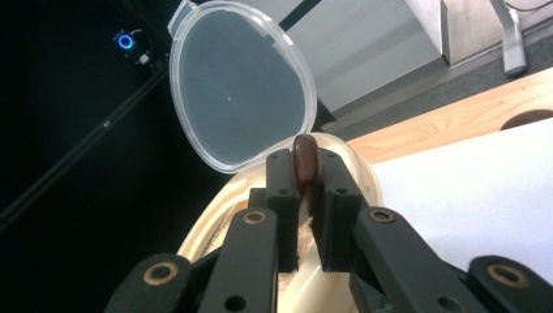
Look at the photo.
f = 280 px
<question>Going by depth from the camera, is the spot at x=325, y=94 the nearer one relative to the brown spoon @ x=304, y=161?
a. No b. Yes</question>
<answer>a. No</answer>
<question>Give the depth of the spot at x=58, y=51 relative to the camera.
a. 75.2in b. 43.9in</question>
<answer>b. 43.9in</answer>
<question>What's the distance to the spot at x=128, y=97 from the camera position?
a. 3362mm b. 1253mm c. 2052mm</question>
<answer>b. 1253mm</answer>
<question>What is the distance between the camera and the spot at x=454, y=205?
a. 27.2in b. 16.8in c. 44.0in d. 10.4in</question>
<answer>d. 10.4in</answer>
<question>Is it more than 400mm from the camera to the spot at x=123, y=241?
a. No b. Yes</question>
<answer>b. Yes</answer>
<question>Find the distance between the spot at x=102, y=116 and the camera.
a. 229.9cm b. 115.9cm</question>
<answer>b. 115.9cm</answer>
